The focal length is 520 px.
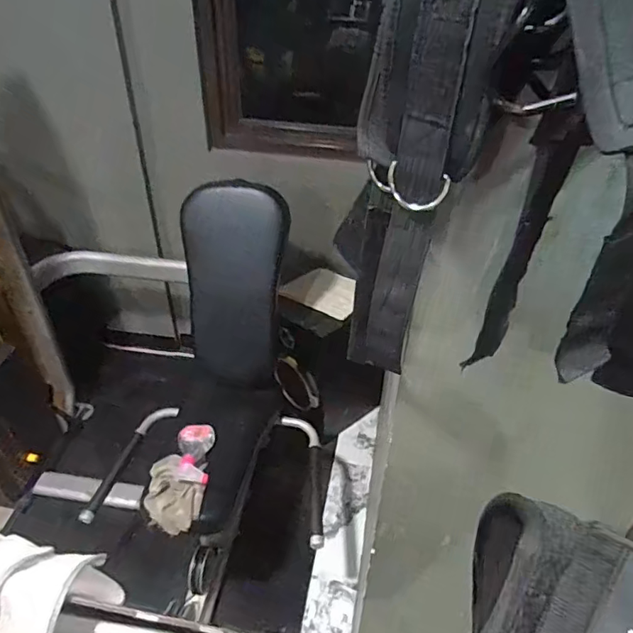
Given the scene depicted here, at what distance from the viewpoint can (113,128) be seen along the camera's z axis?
1.845m

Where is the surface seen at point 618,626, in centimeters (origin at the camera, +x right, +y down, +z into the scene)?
(13.5, 13.9, 23.4)

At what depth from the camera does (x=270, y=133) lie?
1.968 meters

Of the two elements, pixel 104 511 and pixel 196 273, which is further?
pixel 104 511

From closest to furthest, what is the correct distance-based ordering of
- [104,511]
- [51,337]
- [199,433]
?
1. [199,433]
2. [104,511]
3. [51,337]

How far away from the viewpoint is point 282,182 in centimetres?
207.9

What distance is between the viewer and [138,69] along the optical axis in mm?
1725

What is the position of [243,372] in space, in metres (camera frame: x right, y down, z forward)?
(-0.227, 0.176, 1.631)

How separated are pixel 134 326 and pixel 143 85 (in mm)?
1014

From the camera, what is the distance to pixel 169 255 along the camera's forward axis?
2.222 meters

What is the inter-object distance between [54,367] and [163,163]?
906 mm

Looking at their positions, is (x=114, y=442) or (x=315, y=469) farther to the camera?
(x=114, y=442)

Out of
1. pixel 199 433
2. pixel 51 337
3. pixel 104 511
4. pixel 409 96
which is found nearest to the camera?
pixel 409 96

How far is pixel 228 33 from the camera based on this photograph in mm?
1703

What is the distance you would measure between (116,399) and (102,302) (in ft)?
1.509

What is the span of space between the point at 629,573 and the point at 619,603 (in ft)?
0.047

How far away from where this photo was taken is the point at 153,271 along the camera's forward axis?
7.348ft

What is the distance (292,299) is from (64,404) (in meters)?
1.102

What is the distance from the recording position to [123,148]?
1919 mm

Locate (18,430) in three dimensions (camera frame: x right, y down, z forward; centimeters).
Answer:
(-105.1, 40.2, 184.4)

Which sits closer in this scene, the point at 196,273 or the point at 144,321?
the point at 196,273

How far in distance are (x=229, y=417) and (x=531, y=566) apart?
1.426 m

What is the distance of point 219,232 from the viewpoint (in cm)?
150.9
